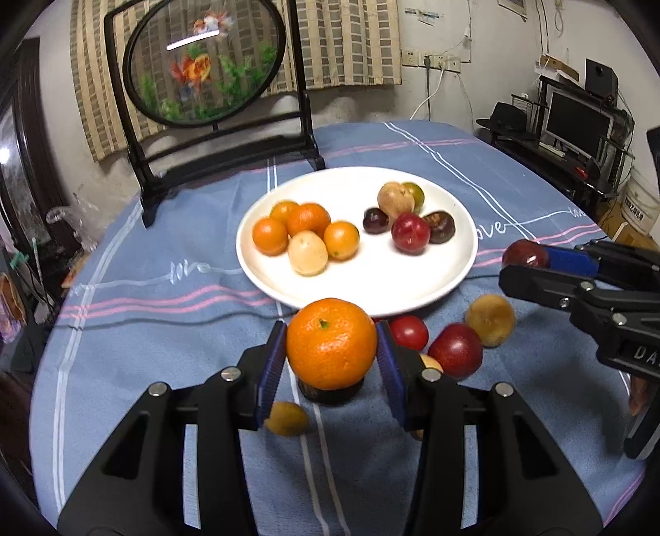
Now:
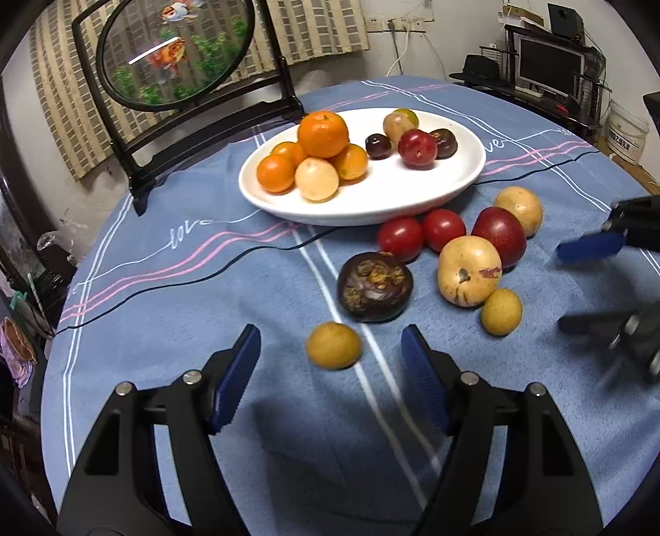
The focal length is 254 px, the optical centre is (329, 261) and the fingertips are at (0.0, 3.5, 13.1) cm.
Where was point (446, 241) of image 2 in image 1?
[405, 348]
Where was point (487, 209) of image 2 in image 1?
[452, 326]
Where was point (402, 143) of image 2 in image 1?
[396, 226]
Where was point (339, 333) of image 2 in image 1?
[291, 413]
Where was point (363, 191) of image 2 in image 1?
[349, 273]
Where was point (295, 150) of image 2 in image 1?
[292, 217]
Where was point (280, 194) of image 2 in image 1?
[273, 256]
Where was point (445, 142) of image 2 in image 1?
[441, 229]
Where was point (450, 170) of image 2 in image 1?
[437, 265]
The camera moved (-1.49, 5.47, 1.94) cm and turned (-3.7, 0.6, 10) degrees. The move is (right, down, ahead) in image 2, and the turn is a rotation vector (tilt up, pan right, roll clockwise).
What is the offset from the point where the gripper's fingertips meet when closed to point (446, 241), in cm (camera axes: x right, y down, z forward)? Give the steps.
Same point in image 1: (405, 348)
Lens distortion: too large to triangulate
Depth by eye ≈ 15.5 cm
Right of the camera ≈ 7.7 cm
Down from the camera ≈ -1.3 cm
Offset = (right, down, depth) − fingertips = (7.7, -1.3, 15.5) − (0.0, 3.5, 13.1) = (7.7, -4.8, 2.4) cm
Between the fingers? no
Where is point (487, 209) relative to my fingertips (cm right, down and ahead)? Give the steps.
Same point in image 1: (452, 326)
Lens distortion: too large to triangulate
Depth by eye ≈ 14.3 cm
Right of the camera ≈ 10.5 cm
Down from the camera ≈ -3.5 cm
Offset = (right, down, depth) − fingertips = (10.5, -3.5, 14.3) − (0.0, 3.5, 13.1) = (10.5, -7.0, 1.2) cm
Between the fingers? no
